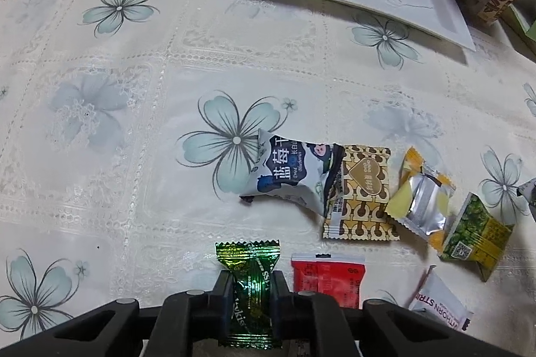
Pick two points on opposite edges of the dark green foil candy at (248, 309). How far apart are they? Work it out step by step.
Actual size: about 5.3 cm
Endpoints: (247, 241), (249, 347)
Apparent size = sqrt((249 - 247)^2 + (347 - 241)^2) = 106 px
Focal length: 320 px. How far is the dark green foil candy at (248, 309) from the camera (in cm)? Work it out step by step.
Depth = focal length * actual size / apparent size = 320 * 5.3 / 106 = 16.0 cm
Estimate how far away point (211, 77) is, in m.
0.224
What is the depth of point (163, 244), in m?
0.191
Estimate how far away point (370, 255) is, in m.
0.201
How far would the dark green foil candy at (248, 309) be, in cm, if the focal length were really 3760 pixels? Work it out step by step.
Depth = focal length * actual size / apparent size = 3760 * 5.3 / 106 = 188.0 cm
